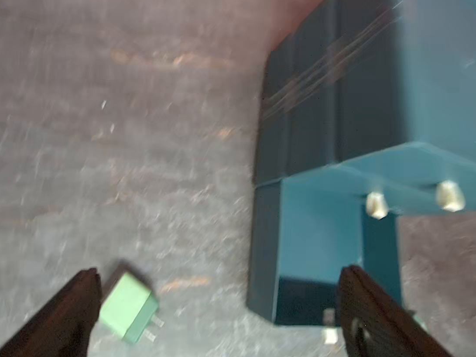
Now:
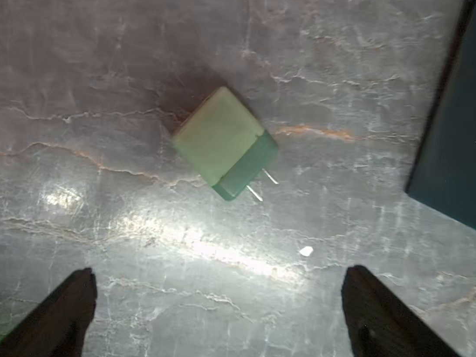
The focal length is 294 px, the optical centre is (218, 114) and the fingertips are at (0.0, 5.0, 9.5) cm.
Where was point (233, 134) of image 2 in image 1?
[132, 300]
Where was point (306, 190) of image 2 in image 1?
[185, 324]
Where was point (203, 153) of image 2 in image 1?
[115, 317]
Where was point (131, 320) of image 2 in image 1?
out of view
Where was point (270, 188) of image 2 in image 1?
[162, 329]
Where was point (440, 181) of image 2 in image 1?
[256, 296]
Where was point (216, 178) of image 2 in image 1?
[124, 331]
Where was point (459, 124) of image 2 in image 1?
[259, 259]
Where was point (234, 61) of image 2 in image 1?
[131, 251]
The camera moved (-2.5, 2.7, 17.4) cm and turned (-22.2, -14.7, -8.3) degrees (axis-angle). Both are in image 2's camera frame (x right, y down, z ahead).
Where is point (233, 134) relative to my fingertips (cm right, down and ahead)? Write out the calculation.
In image 1: (132, 300)
Lens distortion: small
Without the rotation = (132, 300) rotated by (22.2, 14.7, 8.3) degrees = (203, 156)
Disparity in x = 203 − 233 = -30 px
Pixels from centre = 203 − 218 = -15 px
Depth = (focal length × move right − pixels from centre × move ahead) ÷ disparity = (294 × (-2.5) − (-15) × 17.4) ÷ (-30) = (-735 − (-261)) ÷ (-30) = -474 ÷ (-30) = 15.8 cm
Right of the camera = (x − centre x) × depth ÷ focal length = (233 − 218) × 15.8 ÷ 294 = 0.8 cm
Down from the camera = (y − centre y) × depth ÷ focal length = (134 − 114) × 15.8 ÷ 294 = 1.1 cm
From the fingertips = (right, down, depth) − fingertips = (0.8, 1.1, 15.8) − (0.0, 5.0, 9.5) = (0.8, -3.9, 6.3) cm
If I closed now, would that point be between the fingertips? no
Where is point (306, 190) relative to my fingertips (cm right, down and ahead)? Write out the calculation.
In image 1: (185, 324)
Lens distortion: small
Without the rotation = (185, 324) rotated by (22.2, 14.7, 8.3) degrees = (243, 183)
Disparity in x = 243 − 306 = -63 px
Pixels from centre = 243 − 218 = 25 px
Depth = (focal length × move right − pixels from centre × move ahead) ÷ disparity = (294 × (-2.5) − 25 × 17.4) ÷ (-63) = (-735 − 435) ÷ (-63) = -1170 ÷ (-63) = 18.6 cm
Right of the camera ≈ 5.5 cm
Down from the camera ≈ 4.5 cm
From the fingertips = (right, down, depth) − fingertips = (5.5, 4.5, 18.6) − (0.0, 5.0, 9.5) = (5.5, -0.5, 9.1) cm
If I closed now, would that point be between the fingertips? no
